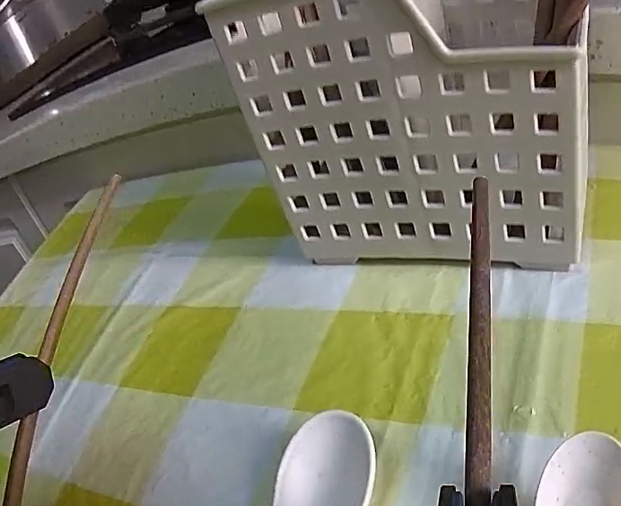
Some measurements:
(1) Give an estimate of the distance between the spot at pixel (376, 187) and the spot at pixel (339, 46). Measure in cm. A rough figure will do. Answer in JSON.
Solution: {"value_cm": 7}
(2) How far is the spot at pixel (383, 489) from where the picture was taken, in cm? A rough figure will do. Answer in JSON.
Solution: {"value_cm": 18}
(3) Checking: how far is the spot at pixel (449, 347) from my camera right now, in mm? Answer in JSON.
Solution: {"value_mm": 221}
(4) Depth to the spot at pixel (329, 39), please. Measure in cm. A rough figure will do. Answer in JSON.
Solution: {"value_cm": 21}
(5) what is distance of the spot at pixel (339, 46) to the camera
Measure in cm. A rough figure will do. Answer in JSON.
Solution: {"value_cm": 21}
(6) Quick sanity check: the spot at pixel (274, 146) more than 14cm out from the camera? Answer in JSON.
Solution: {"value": true}
